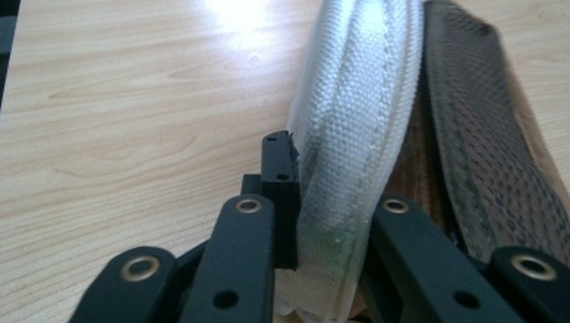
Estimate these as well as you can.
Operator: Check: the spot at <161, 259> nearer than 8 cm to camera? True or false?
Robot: True.
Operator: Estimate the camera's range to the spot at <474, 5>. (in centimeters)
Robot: Roughly 31.5 cm.
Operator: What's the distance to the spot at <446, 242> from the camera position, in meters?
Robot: Roughly 0.065 m.
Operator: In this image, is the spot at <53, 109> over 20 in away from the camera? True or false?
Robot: False.
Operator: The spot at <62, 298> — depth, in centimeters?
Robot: Roughly 13.7 cm.
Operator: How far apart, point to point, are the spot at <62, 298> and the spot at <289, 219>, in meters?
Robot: Roughly 0.119 m.
